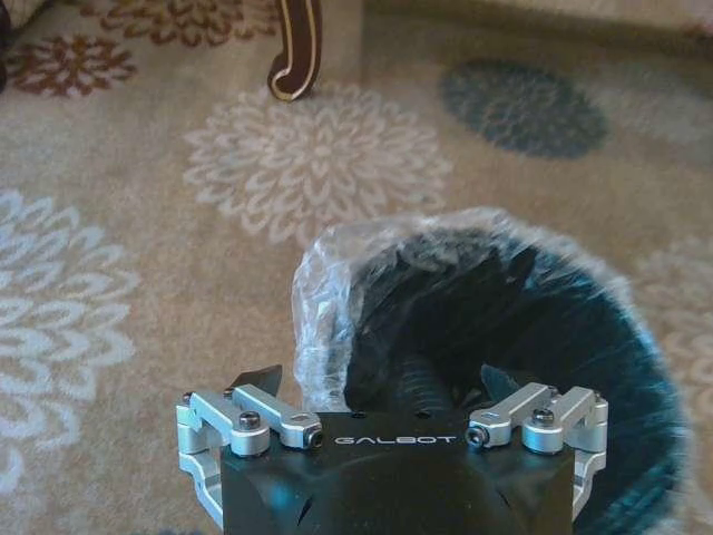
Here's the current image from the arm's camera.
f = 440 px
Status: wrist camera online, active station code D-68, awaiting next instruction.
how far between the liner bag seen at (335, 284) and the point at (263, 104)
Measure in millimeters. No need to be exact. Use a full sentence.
Taking depth into account, the liner bag seen at (335, 284) and the point at (263, 104) are 674 mm apart.
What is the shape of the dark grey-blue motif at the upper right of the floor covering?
Oval
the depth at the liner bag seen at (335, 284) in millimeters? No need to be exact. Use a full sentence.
The distance between the lens and the liner bag seen at (335, 284) is 254 mm.
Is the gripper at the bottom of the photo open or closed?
The gripper is open, as its two fingers are spread apart.
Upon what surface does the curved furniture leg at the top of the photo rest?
The curved furniture leg rests on the patterned carpet.
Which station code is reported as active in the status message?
D-68
